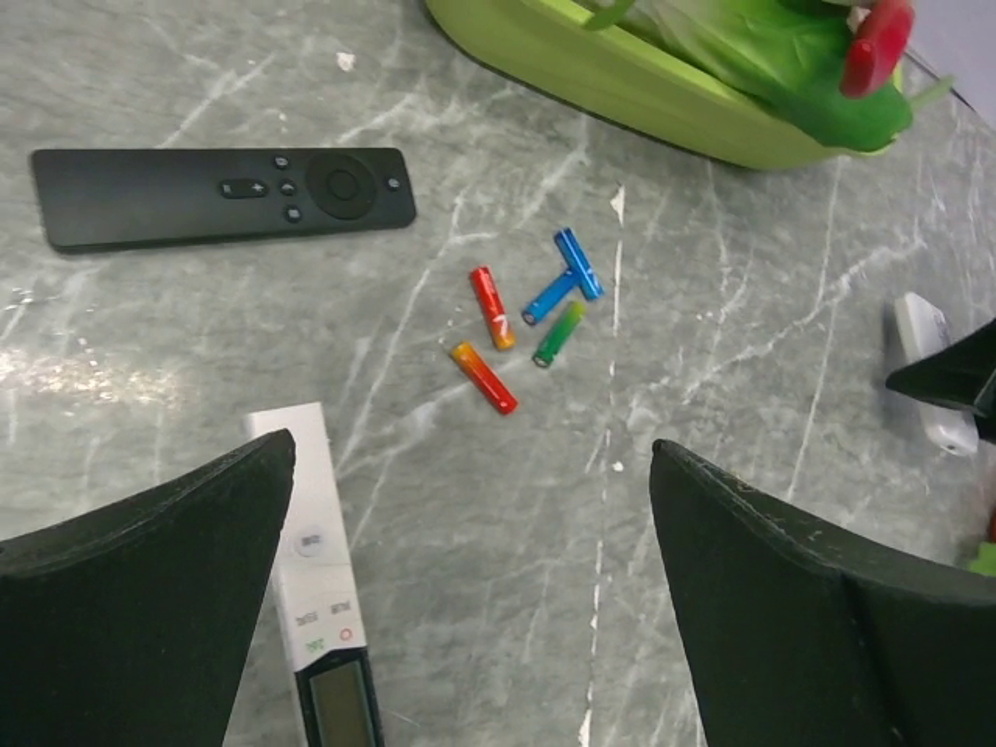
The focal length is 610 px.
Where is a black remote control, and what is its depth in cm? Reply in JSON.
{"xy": [105, 198], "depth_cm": 23.3}
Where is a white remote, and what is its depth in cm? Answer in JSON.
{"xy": [925, 335], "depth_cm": 48.7}
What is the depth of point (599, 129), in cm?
37.9
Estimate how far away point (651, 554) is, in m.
0.35
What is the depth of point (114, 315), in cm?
23.7
